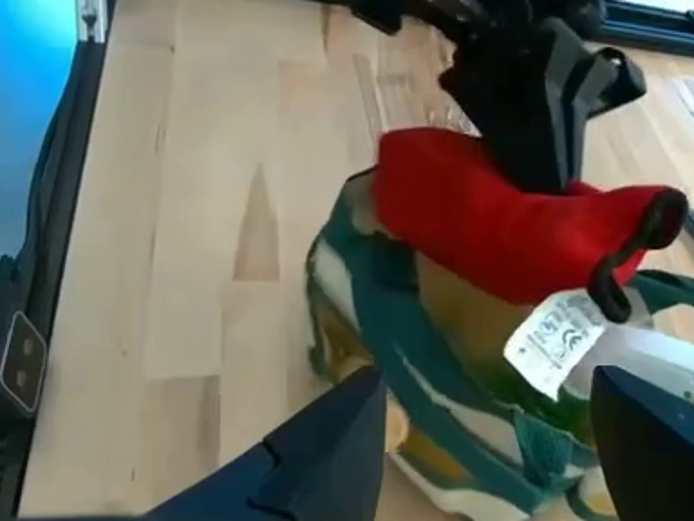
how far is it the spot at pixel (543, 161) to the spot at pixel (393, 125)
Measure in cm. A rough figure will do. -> Straight line: 31 centimetres.
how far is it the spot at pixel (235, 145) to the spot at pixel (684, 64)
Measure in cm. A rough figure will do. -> Straight line: 58 centimetres.
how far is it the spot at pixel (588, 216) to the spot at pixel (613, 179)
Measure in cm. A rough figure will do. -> Straight line: 40 centimetres.
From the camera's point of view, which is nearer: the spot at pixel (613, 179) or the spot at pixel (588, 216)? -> I'd say the spot at pixel (588, 216).
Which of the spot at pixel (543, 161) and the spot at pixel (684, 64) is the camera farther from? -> The spot at pixel (684, 64) is the more distant one.
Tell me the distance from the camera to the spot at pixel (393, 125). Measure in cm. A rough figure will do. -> Depth: 54 centimetres.
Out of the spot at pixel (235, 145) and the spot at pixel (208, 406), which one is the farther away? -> That's the spot at pixel (235, 145).
